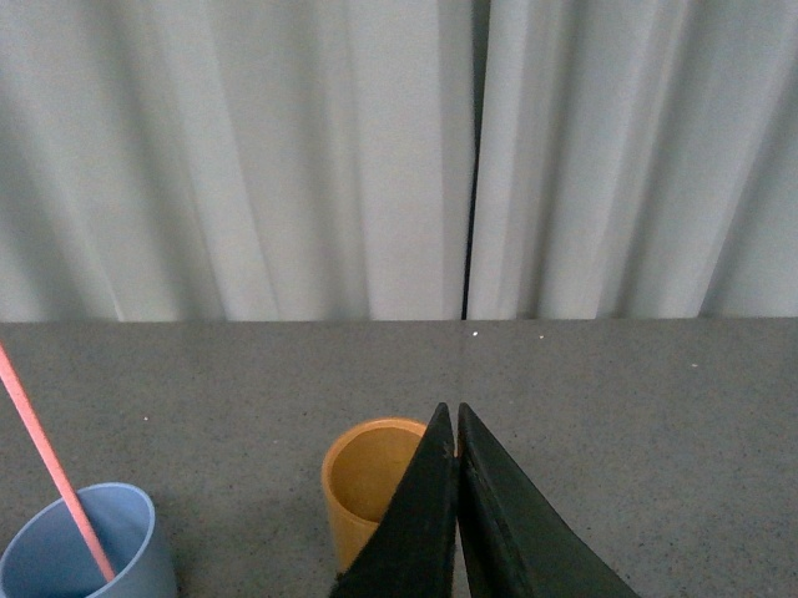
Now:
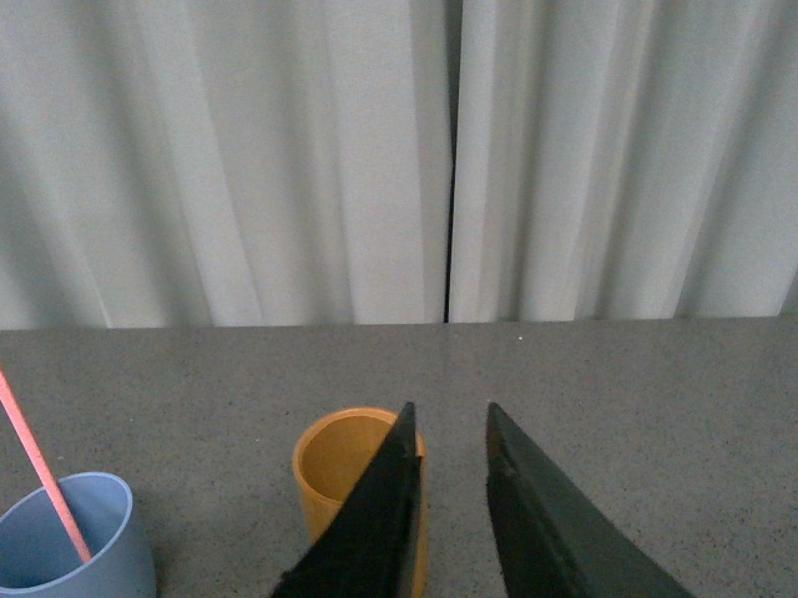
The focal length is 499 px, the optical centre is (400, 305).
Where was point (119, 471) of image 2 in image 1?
[135, 473]
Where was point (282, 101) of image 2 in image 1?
[300, 90]
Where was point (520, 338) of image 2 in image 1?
[541, 336]
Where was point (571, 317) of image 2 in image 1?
[593, 315]
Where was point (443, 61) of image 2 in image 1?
[469, 50]
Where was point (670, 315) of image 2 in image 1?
[694, 314]
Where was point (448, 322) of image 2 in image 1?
[466, 319]
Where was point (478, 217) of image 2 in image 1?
[501, 213]
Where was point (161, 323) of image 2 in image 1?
[173, 317]
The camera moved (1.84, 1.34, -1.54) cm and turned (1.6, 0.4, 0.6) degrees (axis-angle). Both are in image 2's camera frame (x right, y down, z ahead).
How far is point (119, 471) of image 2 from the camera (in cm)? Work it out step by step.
In image 1: (135, 473)
Lens distortion: small
Without the rotation = (135, 473) rotated by (-1.6, -0.4, -0.6) degrees = (130, 492)
Shift in y = 492 - 471 = 21 px
Pixels from centre = 492 - 305 = 187 px
Depth = (focal length · move down - pixels from centre · move ahead) / shift = (499 · 1.34 - 187 · (-1.54)) / 21 = (668.66 - (-287.98)) / 21 = 956.64 / 21 = 45.6 cm
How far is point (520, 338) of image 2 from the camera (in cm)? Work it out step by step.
In image 1: (541, 336)
Lens distortion: small
Without the rotation = (541, 336) rotated by (-1.6, -0.4, -0.6) degrees = (538, 348)
Shift in x = 538 - 520 = 18 px
Pixels from centre = 538 - 400 = 138 px
Depth = (focal length · move right - pixels from centre · move ahead) / shift = (499 · 1.84 - 138 · (-1.54)) / 18 = (918.16 - (-212.52)) / 18 = 1130.68 / 18 = 62.8 cm
